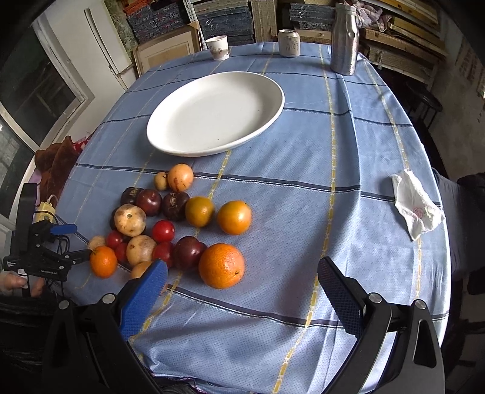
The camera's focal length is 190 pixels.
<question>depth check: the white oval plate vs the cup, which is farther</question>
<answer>The cup.</answer>
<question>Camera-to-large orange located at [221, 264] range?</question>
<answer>16.7 cm.</answer>
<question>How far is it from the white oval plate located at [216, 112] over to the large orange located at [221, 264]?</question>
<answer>27.9 cm.</answer>
